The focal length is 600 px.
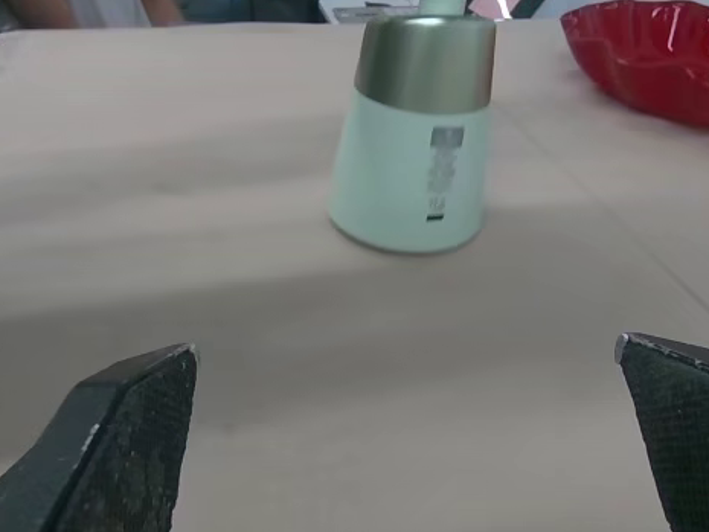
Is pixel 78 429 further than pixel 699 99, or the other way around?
pixel 699 99

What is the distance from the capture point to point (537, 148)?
398mm

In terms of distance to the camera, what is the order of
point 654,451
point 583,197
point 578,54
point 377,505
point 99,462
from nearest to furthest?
point 99,462 → point 654,451 → point 377,505 → point 583,197 → point 578,54

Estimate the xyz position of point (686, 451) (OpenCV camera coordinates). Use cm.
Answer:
(4.5, 2.5, 7.8)

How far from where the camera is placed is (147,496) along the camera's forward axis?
7.3 centimetres

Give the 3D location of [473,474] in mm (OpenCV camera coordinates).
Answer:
(35, 61, 171)

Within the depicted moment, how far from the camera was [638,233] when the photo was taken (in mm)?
313

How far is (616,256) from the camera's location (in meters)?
0.29

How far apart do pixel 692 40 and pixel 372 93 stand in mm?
407

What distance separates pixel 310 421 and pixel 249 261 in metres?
0.10

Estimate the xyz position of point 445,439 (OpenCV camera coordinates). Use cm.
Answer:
(2.9, 5.4, 18.3)

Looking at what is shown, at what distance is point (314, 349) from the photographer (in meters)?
0.21

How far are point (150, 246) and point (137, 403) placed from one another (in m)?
0.21

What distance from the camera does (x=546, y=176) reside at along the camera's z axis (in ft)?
1.19

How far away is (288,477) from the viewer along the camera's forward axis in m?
0.17

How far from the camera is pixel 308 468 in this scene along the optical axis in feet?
0.56

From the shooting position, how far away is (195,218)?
0.953 ft

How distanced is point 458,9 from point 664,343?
0.19 metres

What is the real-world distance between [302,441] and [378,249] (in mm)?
117

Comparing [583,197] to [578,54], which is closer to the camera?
[583,197]

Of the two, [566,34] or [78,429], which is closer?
[78,429]

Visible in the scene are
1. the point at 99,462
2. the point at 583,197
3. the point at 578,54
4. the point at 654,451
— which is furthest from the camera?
the point at 578,54
